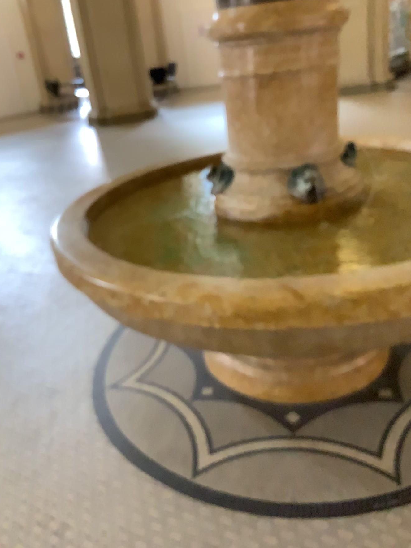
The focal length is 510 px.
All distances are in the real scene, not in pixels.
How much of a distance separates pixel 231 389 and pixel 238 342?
79cm

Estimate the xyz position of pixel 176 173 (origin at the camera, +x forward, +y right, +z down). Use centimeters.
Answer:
(286, -17, -57)

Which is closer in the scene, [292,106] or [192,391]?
[292,106]

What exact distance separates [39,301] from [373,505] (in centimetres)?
240

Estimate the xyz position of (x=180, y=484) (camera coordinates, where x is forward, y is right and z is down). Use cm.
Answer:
(181, -9, 75)

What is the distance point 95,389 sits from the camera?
93.3 inches

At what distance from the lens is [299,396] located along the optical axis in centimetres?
211

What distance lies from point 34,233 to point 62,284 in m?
1.23

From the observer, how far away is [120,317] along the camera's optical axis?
1.58 meters

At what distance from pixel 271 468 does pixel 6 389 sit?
1.36 metres

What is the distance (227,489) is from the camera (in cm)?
177

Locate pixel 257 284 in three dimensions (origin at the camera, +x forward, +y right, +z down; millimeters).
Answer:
(1355, 139, 29)

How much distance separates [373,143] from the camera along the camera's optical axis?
9.11 ft

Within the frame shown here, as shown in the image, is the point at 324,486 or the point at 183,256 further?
the point at 183,256

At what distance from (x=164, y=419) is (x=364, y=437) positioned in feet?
2.62

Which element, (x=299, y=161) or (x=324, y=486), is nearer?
(x=324, y=486)

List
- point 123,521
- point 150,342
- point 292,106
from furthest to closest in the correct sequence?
point 150,342 > point 292,106 > point 123,521

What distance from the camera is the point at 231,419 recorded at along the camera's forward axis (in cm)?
208

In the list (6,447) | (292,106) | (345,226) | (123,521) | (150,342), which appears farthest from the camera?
(150,342)

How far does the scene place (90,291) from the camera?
5.25ft

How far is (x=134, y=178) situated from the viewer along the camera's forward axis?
2677mm

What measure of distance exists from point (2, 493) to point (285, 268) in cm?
133

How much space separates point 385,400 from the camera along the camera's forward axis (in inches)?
81.5
